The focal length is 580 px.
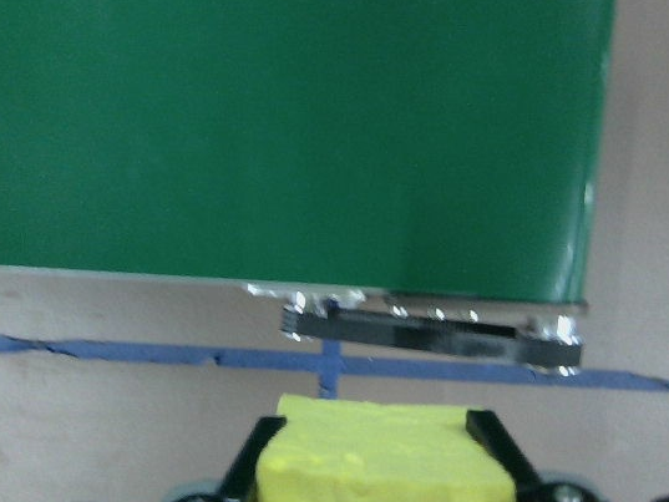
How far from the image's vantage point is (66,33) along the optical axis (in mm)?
211

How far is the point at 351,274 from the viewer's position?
221 mm

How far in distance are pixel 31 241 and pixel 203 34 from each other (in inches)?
4.00

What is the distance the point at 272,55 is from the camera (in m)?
0.213

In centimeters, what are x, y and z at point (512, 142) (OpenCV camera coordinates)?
(6.7, -4.1, 21.6)

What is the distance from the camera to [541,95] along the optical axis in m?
0.214

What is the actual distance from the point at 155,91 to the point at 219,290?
4.36 inches

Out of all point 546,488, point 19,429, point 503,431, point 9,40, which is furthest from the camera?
point 19,429

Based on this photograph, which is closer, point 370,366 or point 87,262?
point 87,262

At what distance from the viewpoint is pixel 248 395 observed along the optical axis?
11.66 inches

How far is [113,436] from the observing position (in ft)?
0.972

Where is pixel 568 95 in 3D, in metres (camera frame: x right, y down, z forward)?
(0.088, -0.059, 0.215)

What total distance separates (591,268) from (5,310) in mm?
295

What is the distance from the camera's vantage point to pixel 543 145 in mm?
217

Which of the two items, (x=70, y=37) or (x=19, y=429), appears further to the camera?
(x=19, y=429)

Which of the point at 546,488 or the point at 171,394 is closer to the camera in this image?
the point at 546,488

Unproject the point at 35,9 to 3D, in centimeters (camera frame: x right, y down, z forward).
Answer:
(-11.1, -9.0, 21.0)

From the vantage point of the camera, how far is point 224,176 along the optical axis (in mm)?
217

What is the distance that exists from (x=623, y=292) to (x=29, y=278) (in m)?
0.299

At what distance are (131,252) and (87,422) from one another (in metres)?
0.125

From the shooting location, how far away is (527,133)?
21.6cm

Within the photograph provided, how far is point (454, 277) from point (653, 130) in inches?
5.83

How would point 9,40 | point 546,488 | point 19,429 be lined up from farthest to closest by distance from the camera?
point 19,429, point 9,40, point 546,488
